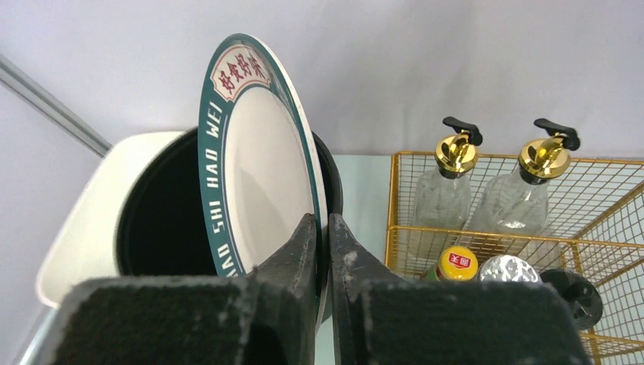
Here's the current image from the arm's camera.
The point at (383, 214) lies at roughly 58.1 cm from the camera.
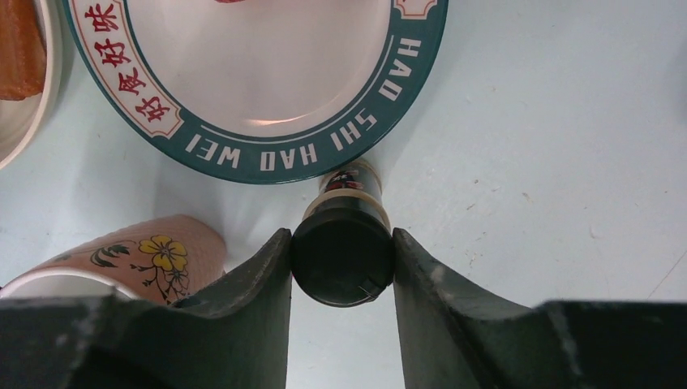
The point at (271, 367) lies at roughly 9.6 cm from the camera.
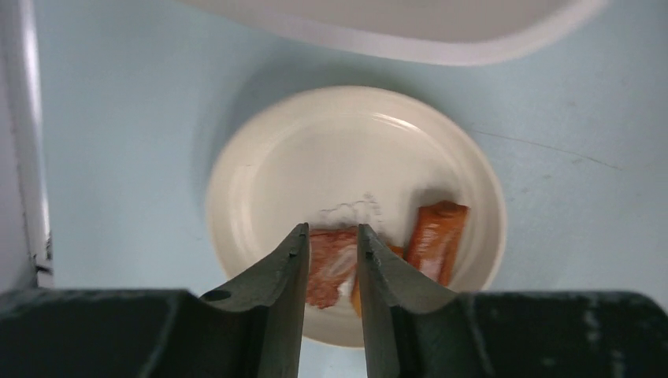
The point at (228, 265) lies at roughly 26.0 cm from the camera.
